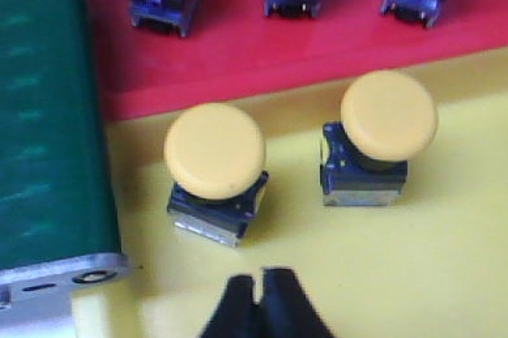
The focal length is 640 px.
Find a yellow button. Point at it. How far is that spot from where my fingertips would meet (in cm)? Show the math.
Where the fingertips would meet: pixel (272, 323), depth ≈ 11.7 cm
Yellow button: pixel (214, 145), depth ≈ 23.9 cm
Forward = object depth − fingertip depth = 23.9 − 11.7 = 12.2 cm
Right of the fingertips ≈ -1.8 cm
Down from the fingertips ≈ -3.2 cm
Distance = √(forward² + right² + down²) = √(12.2² + (-1.8)² + (-3.2)²) = 12.7 cm
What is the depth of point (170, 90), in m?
0.297
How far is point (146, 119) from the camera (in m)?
0.292
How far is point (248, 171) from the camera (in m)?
0.236
